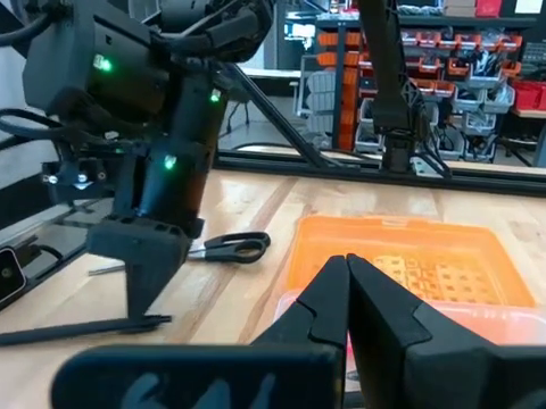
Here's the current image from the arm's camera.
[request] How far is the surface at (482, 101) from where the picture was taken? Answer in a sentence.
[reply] The estimated depth of the surface at (482, 101) from the camera is 186.5 cm.
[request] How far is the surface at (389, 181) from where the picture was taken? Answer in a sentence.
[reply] The estimated depth of the surface at (389, 181) from the camera is 63.2 cm.
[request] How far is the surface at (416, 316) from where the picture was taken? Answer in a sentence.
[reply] The estimated depth of the surface at (416, 316) from the camera is 6.5 cm.
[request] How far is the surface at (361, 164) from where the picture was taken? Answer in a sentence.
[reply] The estimated depth of the surface at (361, 164) from the camera is 68.2 cm.
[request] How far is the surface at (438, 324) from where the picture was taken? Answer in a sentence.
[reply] The estimated depth of the surface at (438, 324) from the camera is 6.2 cm.
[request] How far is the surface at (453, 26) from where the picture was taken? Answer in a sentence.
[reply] The estimated depth of the surface at (453, 26) from the camera is 185.6 cm.
